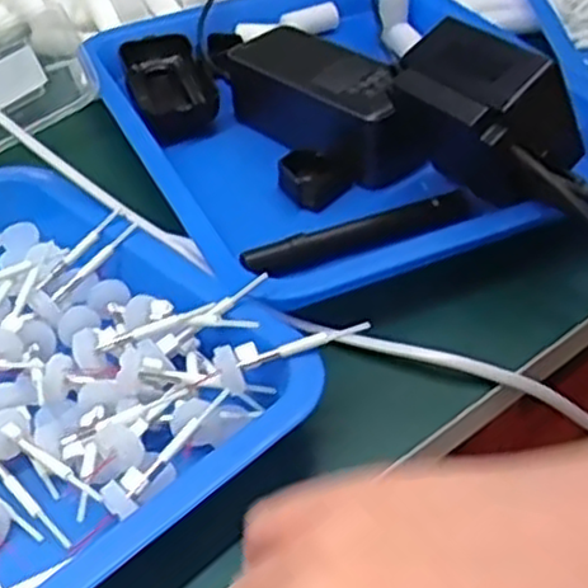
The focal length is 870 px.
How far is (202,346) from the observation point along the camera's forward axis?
40.4cm

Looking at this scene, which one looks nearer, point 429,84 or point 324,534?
point 324,534

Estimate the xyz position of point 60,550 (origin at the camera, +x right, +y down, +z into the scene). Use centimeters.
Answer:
(-9.1, 10.0, 32.9)

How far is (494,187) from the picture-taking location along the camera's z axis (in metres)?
0.448

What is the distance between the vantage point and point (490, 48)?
1.436 ft

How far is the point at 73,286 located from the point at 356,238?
6.02 inches

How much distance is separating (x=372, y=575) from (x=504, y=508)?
0.031m

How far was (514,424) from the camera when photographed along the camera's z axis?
1.340ft

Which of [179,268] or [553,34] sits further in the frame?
[553,34]

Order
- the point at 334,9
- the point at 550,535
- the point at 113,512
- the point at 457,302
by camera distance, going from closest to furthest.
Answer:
the point at 550,535 → the point at 113,512 → the point at 457,302 → the point at 334,9

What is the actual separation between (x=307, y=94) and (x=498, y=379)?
0.677 feet

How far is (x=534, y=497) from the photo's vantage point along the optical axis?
0.187m

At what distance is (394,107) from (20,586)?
303mm

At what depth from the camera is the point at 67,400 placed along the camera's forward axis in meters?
0.377

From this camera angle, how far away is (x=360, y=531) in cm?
19.2

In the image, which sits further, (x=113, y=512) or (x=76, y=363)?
(x=76, y=363)

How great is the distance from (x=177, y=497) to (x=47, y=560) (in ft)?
0.179

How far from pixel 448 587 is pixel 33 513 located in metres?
0.217

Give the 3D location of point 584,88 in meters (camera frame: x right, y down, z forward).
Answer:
(0.168, -0.120, 0.524)

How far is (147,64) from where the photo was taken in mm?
623

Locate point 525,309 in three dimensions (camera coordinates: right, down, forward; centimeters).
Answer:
(11.3, 0.8, 44.2)

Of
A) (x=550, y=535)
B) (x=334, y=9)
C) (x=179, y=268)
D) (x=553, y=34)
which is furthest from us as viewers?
(x=334, y=9)

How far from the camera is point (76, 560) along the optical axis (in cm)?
32.1
